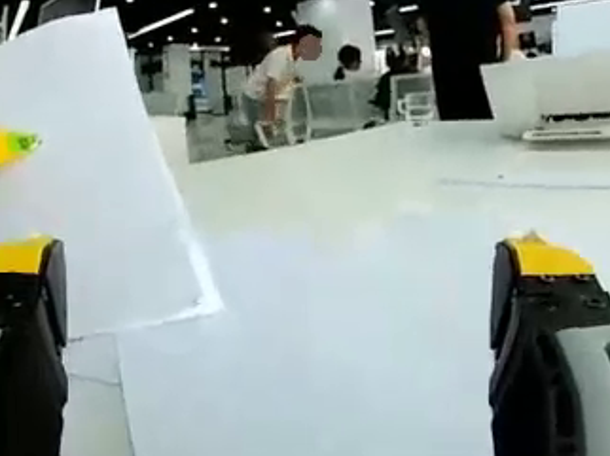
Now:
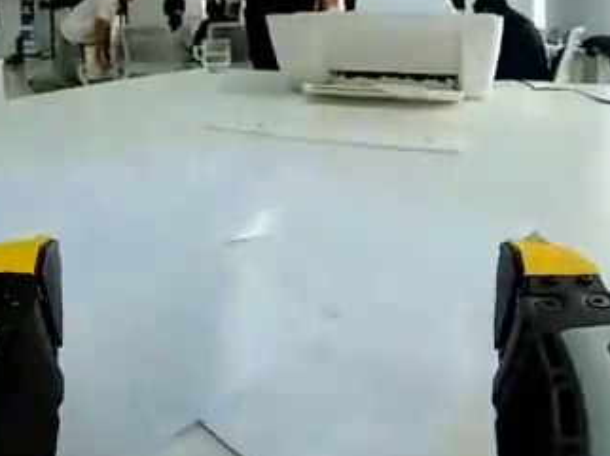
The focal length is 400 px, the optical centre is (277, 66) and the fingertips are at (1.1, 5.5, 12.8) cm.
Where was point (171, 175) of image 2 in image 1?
[416, 231]
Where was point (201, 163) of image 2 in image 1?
[444, 218]
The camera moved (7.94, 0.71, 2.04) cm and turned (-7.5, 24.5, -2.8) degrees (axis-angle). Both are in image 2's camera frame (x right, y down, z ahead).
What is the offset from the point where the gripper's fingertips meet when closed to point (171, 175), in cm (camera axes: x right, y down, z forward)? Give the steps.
Same point in image 1: (416, 231)
Lens distortion: too large to triangulate
Estimated depth ≈ 31.8 cm
Right of the camera ≈ -8.9 cm
Down from the camera ≈ 9.1 cm
From the fingertips = (right, down, depth) − fingertips = (-8.9, 9.1, 31.8) − (1.1, 5.5, 12.8) = (-10.0, 3.6, 19.0) cm
Between the fingers? no
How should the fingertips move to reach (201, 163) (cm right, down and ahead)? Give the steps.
Same point in image 1: (444, 218)
Lens distortion: too large to triangulate
Estimated depth ≈ 34.9 cm
Right of the camera ≈ -6.8 cm
Down from the camera ≈ 8.8 cm
From the fingertips = (right, down, depth) − fingertips = (-6.8, 8.8, 34.9) − (1.1, 5.5, 12.8) = (-7.9, 3.3, 22.1) cm
Between the fingers? no
